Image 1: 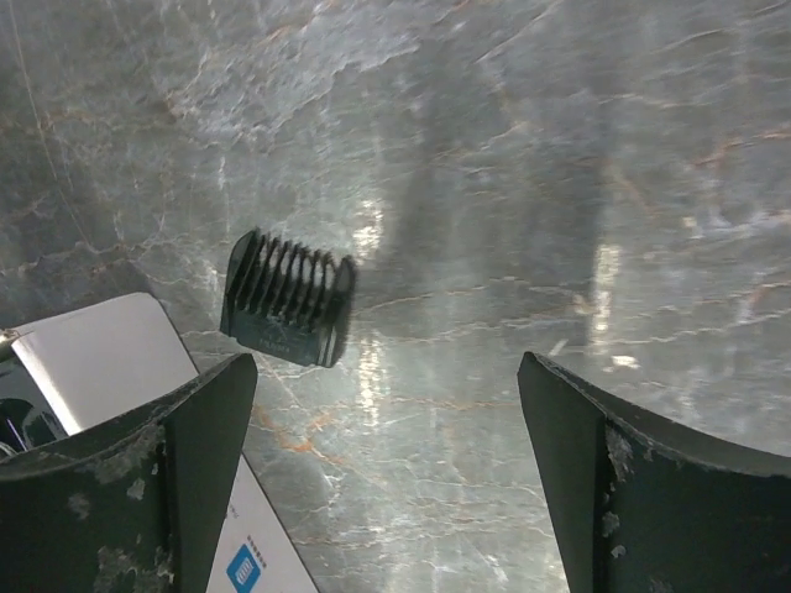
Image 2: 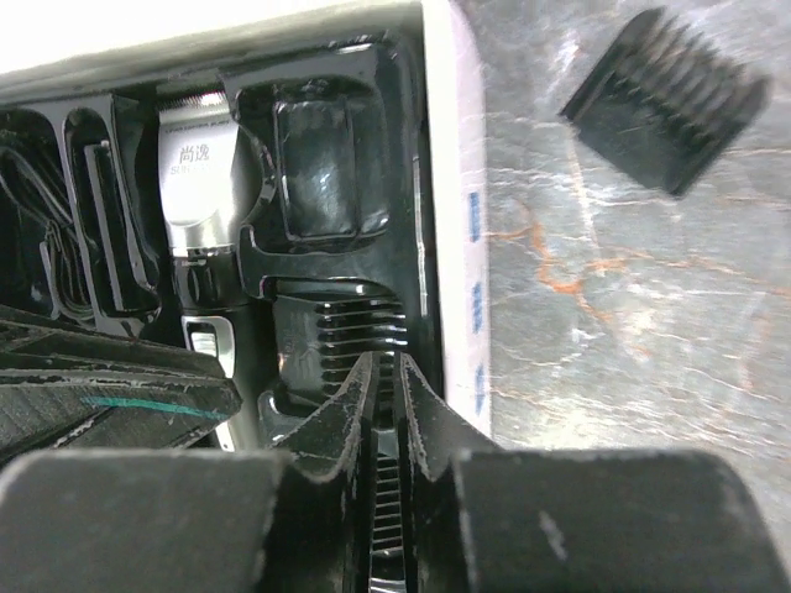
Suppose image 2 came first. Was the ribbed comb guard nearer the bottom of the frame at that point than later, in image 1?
no
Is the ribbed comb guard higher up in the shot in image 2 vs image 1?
yes
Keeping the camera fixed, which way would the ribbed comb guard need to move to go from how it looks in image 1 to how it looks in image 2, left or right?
right
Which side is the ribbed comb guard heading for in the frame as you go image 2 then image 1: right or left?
left
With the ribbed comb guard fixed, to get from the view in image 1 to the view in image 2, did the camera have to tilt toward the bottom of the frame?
yes
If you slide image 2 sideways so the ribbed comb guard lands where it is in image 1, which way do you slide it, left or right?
left
